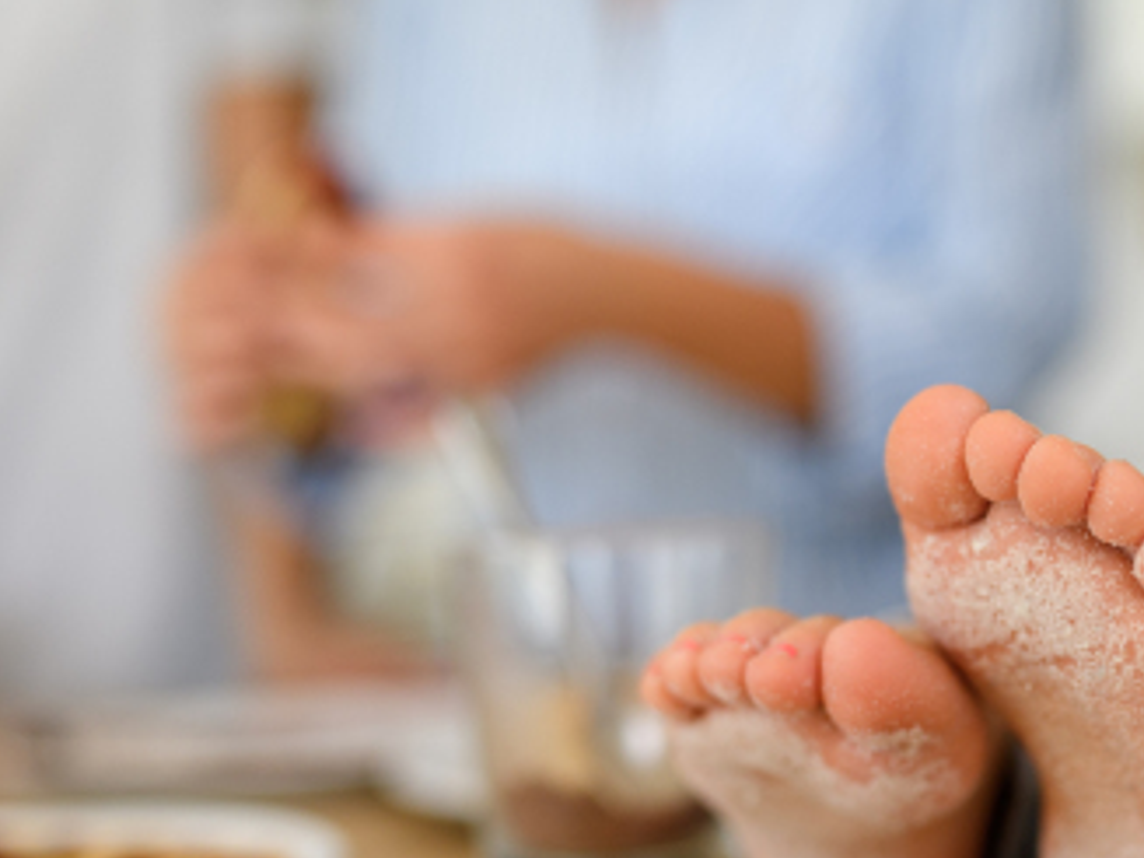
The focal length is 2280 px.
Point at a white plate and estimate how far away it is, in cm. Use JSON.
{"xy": [225, 740], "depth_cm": 89.8}
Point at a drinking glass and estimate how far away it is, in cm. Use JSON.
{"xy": [596, 726], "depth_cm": 63.7}
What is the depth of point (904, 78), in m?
1.134
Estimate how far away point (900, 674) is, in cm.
51.0
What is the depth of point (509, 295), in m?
0.889
